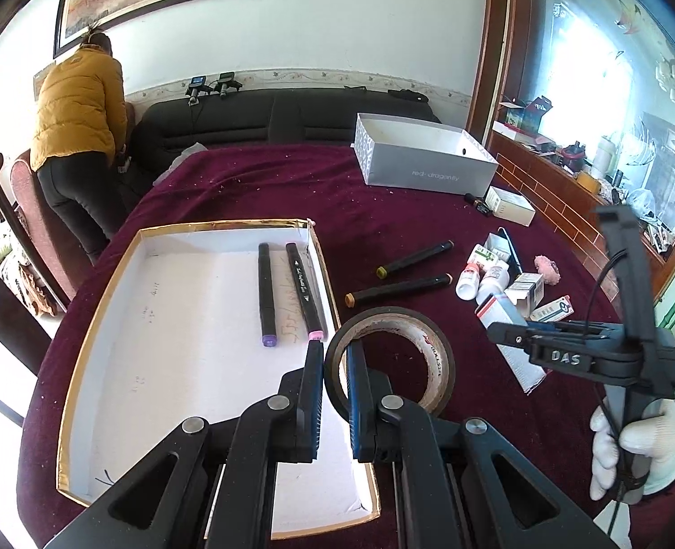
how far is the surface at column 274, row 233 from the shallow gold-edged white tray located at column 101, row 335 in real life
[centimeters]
23.2cm.
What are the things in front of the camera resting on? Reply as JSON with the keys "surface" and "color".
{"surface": "cloth-covered table", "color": "dark maroon"}
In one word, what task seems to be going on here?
Sorting
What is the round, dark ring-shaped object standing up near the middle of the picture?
It is a roll of dark tape.
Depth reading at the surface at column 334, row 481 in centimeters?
15.7cm.
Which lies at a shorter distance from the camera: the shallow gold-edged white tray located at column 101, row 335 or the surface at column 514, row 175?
The shallow gold-edged white tray located at column 101, row 335.
